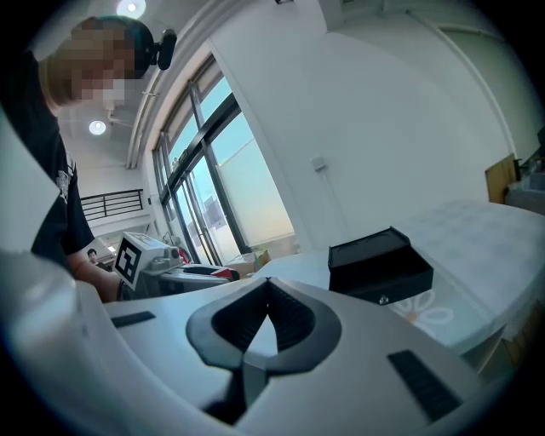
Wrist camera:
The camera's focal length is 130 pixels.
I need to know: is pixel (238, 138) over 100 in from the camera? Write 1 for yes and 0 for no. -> 0
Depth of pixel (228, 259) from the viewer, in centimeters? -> 200.8 cm
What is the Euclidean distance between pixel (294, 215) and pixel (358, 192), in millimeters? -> 491 mm
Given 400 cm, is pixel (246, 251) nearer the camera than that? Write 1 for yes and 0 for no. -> 1
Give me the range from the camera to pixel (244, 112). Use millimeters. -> 1027 mm
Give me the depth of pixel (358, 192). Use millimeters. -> 757 mm
